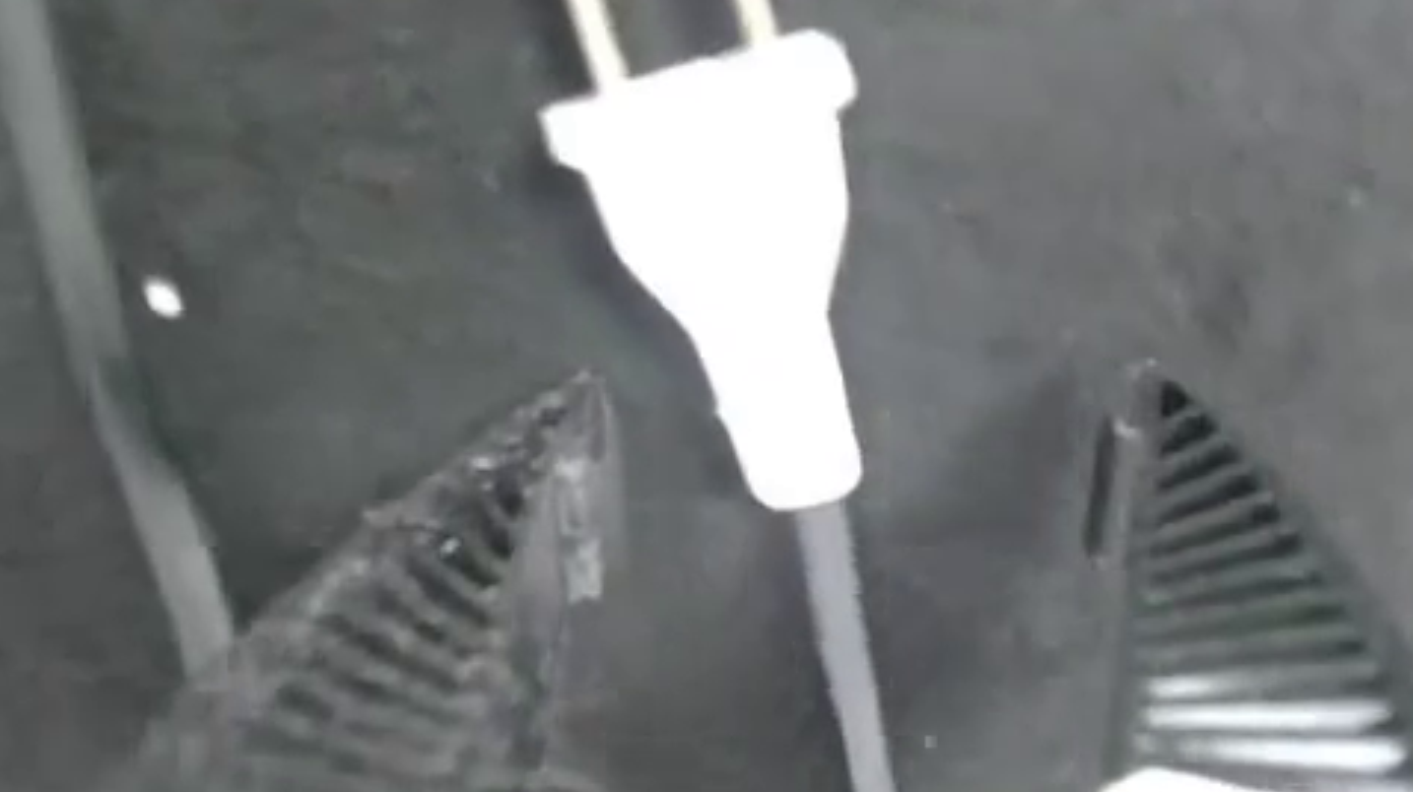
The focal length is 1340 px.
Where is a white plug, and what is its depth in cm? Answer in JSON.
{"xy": [710, 161], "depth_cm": 11.4}
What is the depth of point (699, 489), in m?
0.128
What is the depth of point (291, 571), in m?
0.126
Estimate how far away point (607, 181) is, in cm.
11.5
